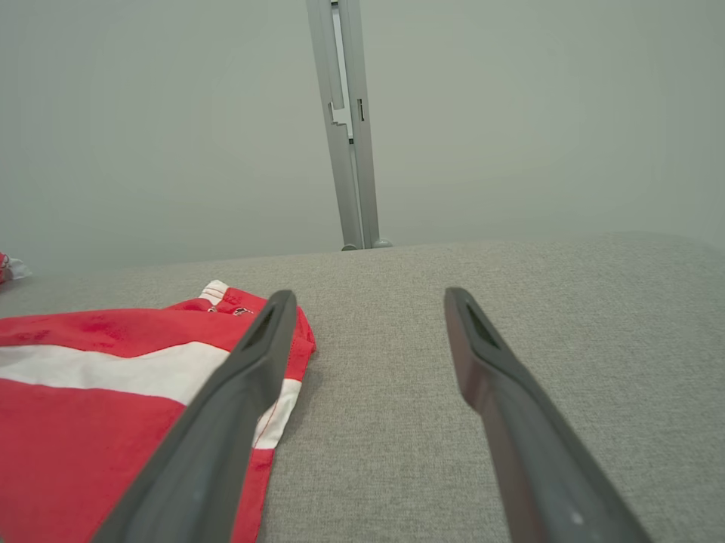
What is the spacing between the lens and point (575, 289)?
1.079 feet

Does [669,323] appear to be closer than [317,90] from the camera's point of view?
Yes

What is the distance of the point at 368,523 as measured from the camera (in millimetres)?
178

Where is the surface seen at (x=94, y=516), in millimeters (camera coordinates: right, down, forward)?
(-112, 103, 150)

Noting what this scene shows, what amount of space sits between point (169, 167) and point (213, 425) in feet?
2.45

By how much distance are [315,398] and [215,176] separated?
58.2 centimetres

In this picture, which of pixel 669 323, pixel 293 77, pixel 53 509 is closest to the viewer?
pixel 53 509

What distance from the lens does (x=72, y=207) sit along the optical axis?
2.447 feet

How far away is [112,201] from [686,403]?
895 mm

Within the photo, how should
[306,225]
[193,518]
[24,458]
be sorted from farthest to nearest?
[306,225], [24,458], [193,518]

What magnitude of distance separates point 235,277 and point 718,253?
1.706 feet

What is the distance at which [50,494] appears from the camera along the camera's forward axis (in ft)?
0.53

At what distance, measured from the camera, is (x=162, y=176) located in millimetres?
704

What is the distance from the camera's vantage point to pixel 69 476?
167 mm

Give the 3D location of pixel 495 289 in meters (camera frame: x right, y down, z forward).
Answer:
(0.118, 0.016, 0.335)

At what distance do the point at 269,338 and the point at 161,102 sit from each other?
0.71 metres

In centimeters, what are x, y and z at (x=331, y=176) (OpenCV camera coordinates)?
(-5.6, -17.6, 69.0)

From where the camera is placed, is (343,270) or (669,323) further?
(343,270)

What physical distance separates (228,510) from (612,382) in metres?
0.25

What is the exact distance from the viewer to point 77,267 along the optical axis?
0.82 metres

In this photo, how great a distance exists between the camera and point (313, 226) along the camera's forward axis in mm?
741

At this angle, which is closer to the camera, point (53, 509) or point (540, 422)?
point (540, 422)

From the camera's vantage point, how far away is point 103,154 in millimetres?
687
